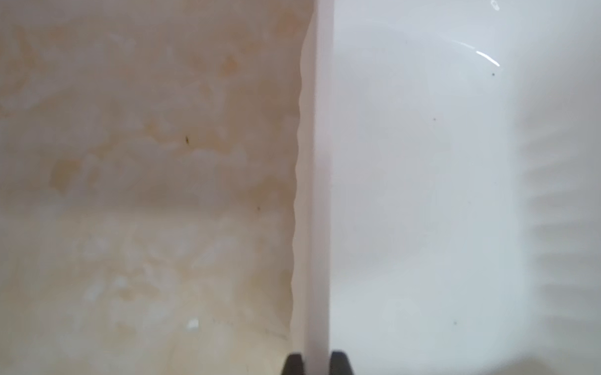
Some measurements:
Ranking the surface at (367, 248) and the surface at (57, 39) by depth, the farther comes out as the surface at (57, 39).
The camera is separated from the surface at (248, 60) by 22 centimeters.
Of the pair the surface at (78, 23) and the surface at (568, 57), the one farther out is the surface at (78, 23).
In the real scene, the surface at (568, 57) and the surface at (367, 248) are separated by 14 centimeters, point to point.
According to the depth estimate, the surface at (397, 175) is 17 centimeters from the camera.
